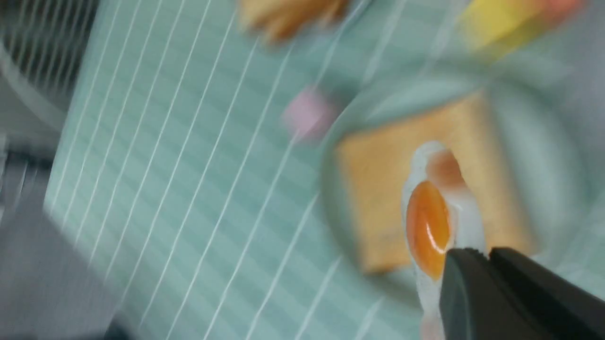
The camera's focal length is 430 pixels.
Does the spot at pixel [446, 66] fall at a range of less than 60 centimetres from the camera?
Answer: yes
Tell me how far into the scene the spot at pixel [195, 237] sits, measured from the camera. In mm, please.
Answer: 492 millimetres
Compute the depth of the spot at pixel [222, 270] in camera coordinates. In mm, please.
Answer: 462 millimetres
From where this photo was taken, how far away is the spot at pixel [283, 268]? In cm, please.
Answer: 41.1 centimetres
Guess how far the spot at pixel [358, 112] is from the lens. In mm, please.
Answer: 347 millimetres
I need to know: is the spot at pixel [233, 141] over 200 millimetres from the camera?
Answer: yes
